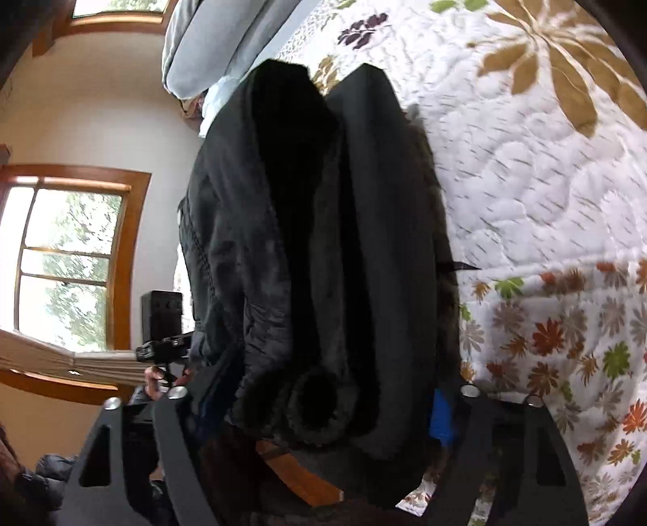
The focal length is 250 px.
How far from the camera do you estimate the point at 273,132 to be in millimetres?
74

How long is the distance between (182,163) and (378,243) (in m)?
2.17

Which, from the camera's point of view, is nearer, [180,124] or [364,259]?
[364,259]

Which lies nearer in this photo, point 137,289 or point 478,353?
point 478,353

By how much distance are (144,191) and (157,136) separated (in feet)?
1.76

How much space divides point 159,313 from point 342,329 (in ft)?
1.04

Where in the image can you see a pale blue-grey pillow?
(210, 44)

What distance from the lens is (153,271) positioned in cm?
146.4

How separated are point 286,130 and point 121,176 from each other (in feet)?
6.83

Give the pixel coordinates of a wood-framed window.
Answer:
[68,251]

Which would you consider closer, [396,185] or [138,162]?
[396,185]

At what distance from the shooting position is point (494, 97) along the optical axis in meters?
0.07

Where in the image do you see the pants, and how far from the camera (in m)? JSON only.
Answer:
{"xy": [323, 251], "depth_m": 0.081}

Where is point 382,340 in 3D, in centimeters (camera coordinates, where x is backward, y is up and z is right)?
(-7.9, -2.2, 2.0)

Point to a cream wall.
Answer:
(93, 121)

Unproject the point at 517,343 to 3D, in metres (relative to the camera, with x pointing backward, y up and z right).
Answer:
(-0.071, -0.026, 0.074)

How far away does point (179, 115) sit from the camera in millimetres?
1626

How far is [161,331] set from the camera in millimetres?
286

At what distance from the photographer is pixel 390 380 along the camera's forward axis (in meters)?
0.08

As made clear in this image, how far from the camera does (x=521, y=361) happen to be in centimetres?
6.8

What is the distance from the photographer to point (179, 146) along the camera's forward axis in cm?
164.2
